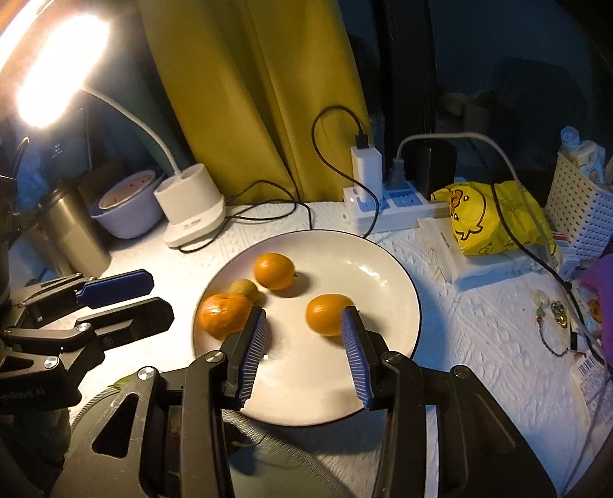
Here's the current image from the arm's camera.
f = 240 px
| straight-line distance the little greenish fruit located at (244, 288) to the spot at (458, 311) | 188 mm. |
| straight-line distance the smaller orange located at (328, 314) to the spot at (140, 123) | 315 mm. |
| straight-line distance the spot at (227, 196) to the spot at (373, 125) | 248 mm. |
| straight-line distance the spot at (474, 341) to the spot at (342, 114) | 260 mm. |
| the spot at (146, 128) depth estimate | 230 mm. |
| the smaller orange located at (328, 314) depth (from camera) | 159 mm. |
